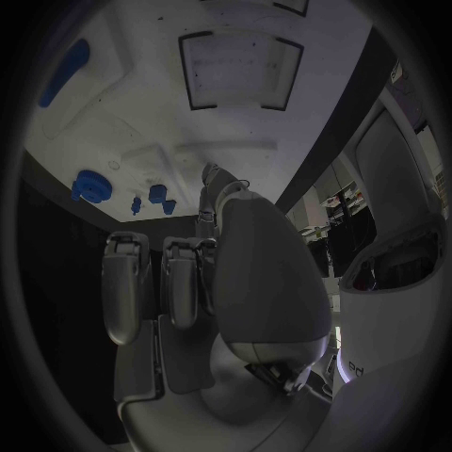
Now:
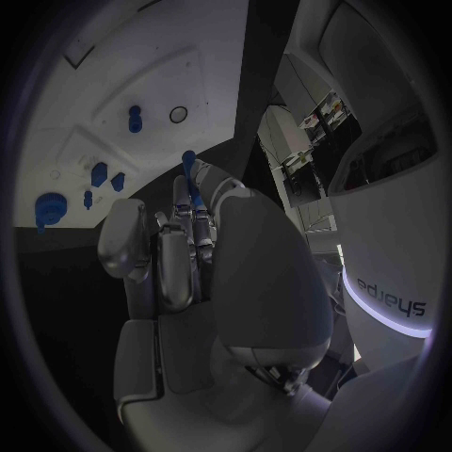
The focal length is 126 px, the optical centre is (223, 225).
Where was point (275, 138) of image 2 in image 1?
[296, 207]
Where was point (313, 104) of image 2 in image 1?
[337, 187]
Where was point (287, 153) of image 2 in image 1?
[305, 224]
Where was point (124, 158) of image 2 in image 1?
[183, 191]
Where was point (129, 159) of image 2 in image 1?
[186, 194]
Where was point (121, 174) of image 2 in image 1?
[174, 201]
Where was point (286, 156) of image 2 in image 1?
[303, 227]
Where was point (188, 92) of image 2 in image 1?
[257, 172]
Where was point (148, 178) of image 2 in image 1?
[191, 213]
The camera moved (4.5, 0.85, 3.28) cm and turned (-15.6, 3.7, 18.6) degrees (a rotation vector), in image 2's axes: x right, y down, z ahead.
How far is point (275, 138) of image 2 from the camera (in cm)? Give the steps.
Same point in image 1: (296, 207)
Lens distortion: too large to triangulate
Estimated depth ≈ 131.5 cm
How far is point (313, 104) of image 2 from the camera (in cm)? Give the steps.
Same point in image 1: (337, 187)
Lens distortion: too large to triangulate
Estimated depth ≈ 59.6 cm
